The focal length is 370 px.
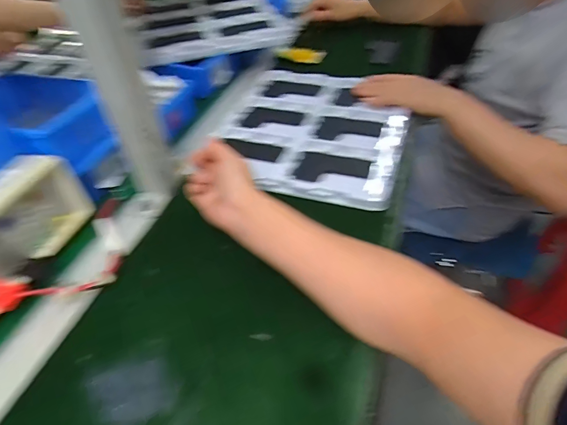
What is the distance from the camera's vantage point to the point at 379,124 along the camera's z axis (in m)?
0.583

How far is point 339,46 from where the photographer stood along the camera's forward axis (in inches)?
32.05

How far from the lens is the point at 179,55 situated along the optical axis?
0.650 m

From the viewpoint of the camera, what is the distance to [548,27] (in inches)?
20.76

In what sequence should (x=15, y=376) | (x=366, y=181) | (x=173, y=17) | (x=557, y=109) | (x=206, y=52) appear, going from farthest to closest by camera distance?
(x=173, y=17) → (x=206, y=52) → (x=557, y=109) → (x=366, y=181) → (x=15, y=376)

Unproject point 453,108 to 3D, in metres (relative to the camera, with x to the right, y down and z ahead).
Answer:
(0.263, -0.162, 0.575)

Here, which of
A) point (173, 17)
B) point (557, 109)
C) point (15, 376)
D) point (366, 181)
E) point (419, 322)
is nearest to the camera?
point (419, 322)

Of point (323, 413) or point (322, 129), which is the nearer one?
point (323, 413)

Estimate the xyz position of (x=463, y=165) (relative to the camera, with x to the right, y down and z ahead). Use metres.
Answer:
(0.370, -0.098, 0.766)

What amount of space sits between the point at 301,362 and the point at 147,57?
1.861 feet

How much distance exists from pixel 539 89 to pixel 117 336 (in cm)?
66.8

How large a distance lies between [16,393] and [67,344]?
5.4 centimetres

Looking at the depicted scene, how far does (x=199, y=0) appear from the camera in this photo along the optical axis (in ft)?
2.705

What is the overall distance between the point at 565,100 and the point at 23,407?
75.5cm

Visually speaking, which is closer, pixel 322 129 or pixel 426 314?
pixel 426 314

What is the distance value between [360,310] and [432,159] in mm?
563

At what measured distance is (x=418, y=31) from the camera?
2.499ft

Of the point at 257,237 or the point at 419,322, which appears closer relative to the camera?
the point at 419,322

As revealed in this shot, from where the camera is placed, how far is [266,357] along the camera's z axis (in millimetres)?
340

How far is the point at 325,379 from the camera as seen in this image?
0.325m

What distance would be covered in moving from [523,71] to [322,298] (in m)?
0.511

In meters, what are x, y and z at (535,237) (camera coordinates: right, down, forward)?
(0.597, 0.060, 0.883)

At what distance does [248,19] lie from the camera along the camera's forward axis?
0.725 meters
